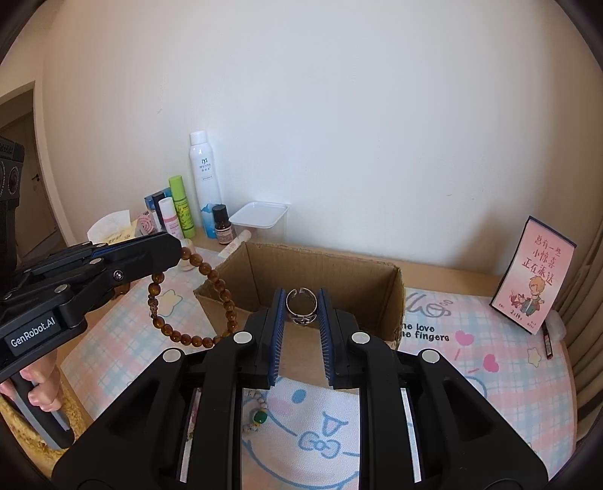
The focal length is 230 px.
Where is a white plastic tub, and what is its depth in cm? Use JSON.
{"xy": [264, 220], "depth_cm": 41.5}
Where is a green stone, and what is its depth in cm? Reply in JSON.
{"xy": [260, 417], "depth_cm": 19.2}
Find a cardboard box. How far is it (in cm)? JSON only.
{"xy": [367, 288], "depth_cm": 24.3}
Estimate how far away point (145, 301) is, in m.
0.340
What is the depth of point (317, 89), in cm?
33.3
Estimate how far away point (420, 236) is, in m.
0.392
